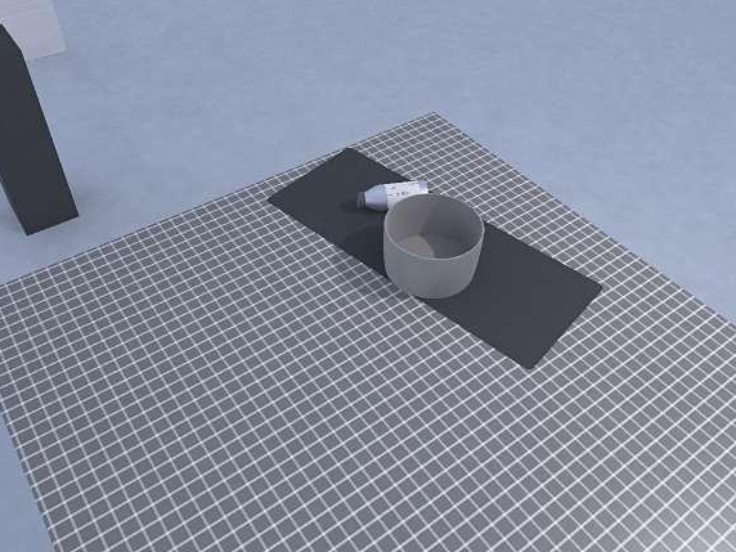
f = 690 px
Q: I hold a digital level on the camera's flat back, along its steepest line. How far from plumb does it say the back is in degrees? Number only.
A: 46
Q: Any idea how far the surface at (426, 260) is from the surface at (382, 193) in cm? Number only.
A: 24
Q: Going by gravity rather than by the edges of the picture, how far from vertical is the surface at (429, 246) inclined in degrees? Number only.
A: 90
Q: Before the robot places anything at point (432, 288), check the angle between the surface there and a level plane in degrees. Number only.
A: 85
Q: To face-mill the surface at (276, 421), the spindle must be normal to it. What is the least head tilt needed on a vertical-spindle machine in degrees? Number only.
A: 0
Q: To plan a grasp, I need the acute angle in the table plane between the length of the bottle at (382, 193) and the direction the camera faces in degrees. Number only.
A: 78
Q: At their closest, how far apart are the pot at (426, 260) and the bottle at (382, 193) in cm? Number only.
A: 6
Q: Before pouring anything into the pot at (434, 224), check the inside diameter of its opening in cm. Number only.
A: 16
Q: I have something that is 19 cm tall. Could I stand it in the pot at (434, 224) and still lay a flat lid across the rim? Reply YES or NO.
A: NO
